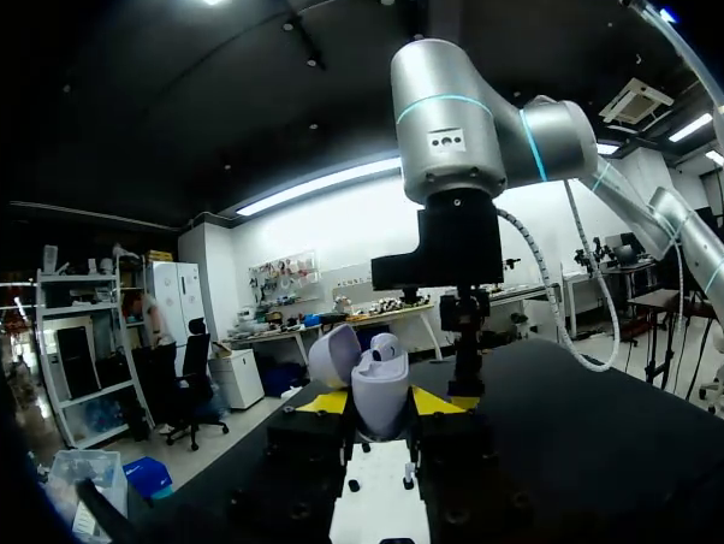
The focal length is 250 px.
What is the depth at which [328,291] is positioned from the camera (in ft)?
10.713

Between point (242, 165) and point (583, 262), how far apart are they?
469.1 centimetres

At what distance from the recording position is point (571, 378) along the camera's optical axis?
0.300m

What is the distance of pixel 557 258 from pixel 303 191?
3198 millimetres

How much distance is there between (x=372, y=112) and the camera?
2809 mm

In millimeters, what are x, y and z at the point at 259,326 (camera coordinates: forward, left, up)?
(3087, 1359, -691)

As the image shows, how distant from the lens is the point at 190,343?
1.984 m

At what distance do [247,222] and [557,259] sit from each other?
4371mm

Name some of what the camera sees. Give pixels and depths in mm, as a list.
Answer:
- pale case (379, 390): 92 mm

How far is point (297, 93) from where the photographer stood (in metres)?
2.300

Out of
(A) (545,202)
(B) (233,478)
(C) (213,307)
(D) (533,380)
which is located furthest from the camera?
(C) (213,307)

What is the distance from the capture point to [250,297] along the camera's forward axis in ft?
11.784

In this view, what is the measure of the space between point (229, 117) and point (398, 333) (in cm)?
335.4

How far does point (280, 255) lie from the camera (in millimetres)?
3518

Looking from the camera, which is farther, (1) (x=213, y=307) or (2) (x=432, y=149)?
(1) (x=213, y=307)

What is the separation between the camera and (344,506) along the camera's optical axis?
174 mm

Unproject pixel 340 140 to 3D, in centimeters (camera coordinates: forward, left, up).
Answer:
(314.0, 31.7, 180.3)

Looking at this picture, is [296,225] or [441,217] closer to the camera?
[441,217]
